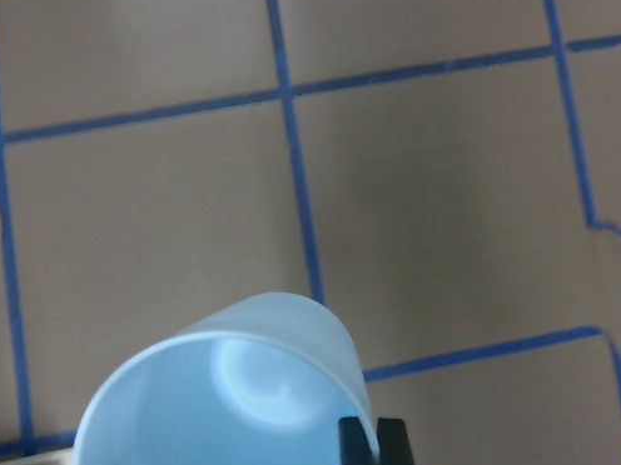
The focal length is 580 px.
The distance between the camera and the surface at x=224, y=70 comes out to 20 inches.
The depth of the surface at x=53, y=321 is 19 inches.
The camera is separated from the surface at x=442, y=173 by 19 inches.
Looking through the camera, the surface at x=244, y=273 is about 19 inches away.
